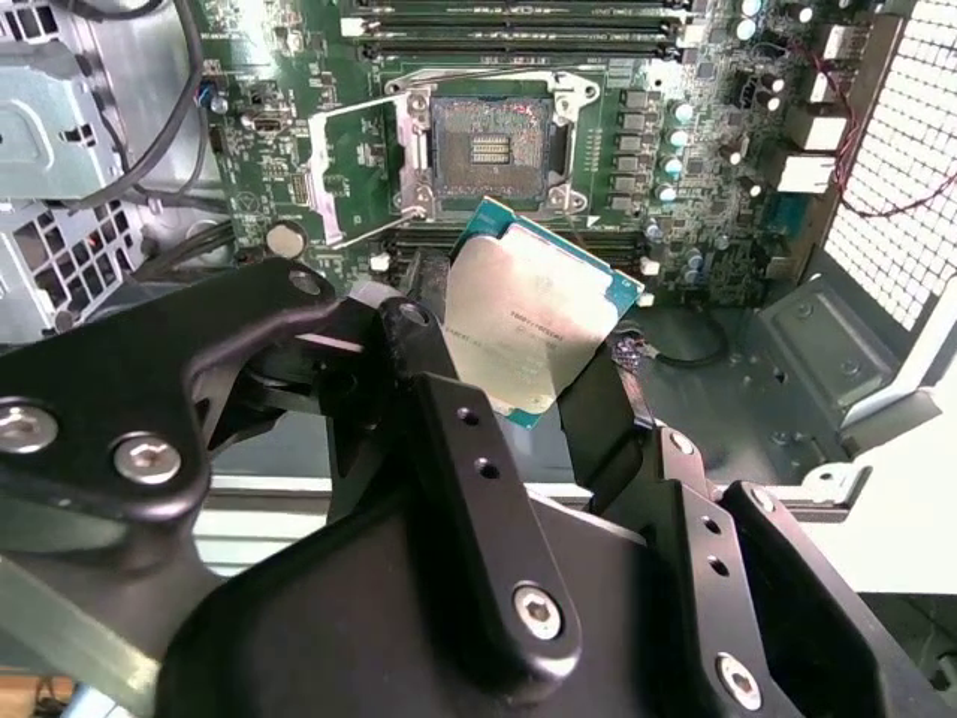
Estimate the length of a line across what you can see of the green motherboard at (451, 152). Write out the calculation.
Real size ≈ 30.1 cm
Endpoints: (216, 152), (833, 152)
Size in pixels = 833 - 216 = 617 px
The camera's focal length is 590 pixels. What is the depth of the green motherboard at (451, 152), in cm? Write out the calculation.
Distance from the camera = focal length × real size / size in pixels = 590 × 30.1 / 617 = 28.8 cm
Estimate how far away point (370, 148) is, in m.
0.302
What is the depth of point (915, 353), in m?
0.207
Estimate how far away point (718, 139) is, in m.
0.294
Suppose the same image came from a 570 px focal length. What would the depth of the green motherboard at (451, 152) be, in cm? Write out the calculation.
Distance from the camera = focal length × real size / size in pixels = 570 × 30.1 / 617 = 27.8 cm
